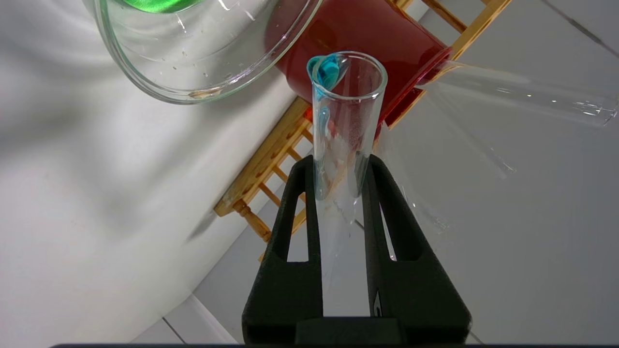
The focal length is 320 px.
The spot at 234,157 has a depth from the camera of 302 millimeters.
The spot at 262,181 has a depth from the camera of 393 millimeters.
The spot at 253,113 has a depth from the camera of 260 millimeters.
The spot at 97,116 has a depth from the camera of 138 millimeters.
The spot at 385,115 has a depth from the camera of 161 millimeters.
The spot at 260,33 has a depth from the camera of 185 millimeters.
